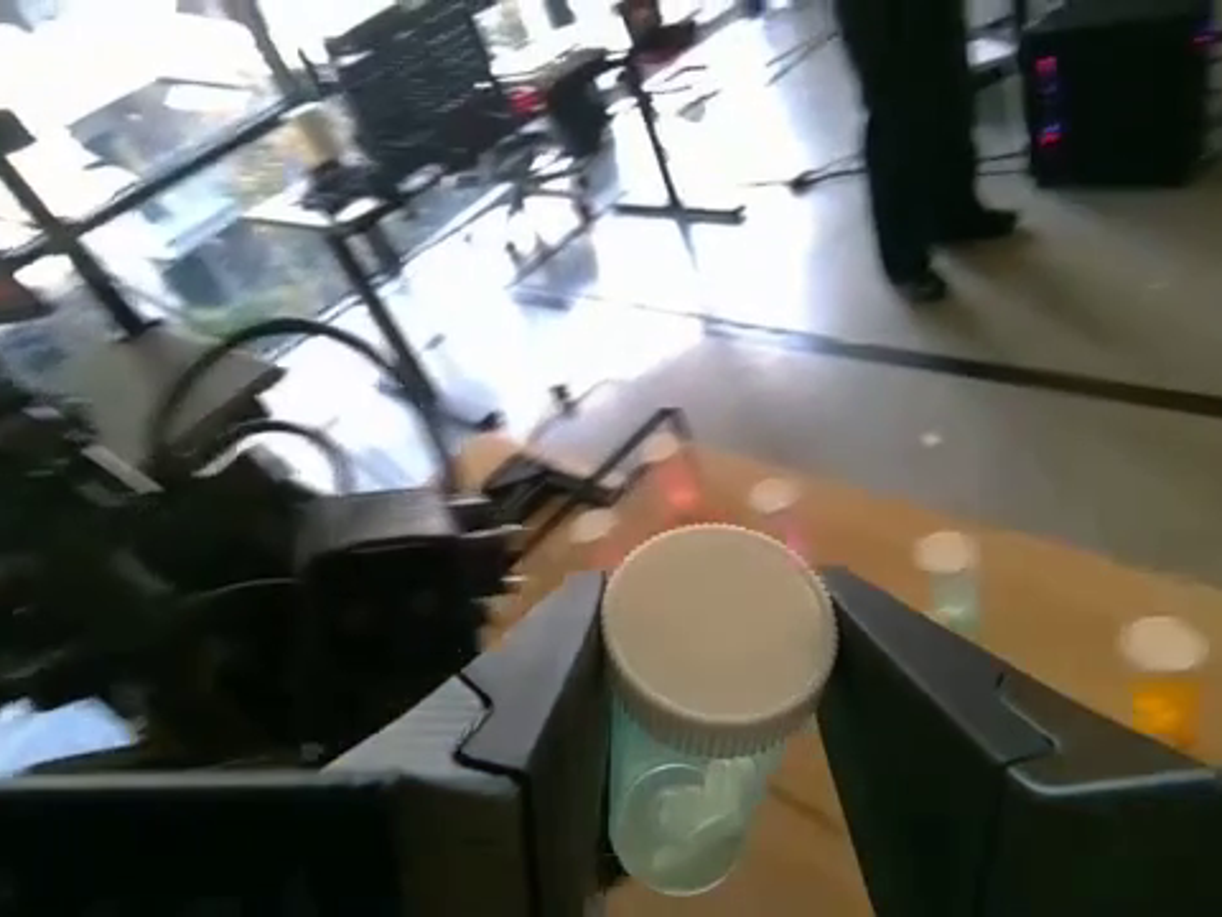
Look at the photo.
The breadth of the white cap near 716,607 is about 2.5 cm.
